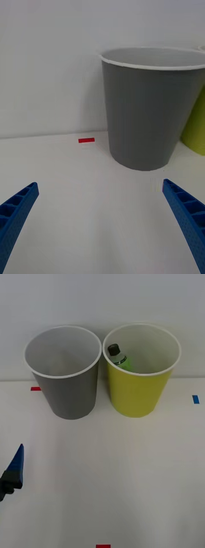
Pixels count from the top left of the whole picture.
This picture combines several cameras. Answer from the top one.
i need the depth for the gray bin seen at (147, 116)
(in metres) 0.290 m.
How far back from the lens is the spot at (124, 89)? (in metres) 0.276 m.
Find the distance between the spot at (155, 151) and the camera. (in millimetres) 346 mm.
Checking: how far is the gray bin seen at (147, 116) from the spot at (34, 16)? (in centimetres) 31.2 cm.
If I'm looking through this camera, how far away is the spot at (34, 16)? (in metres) 0.346 m.
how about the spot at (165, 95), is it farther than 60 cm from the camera No.
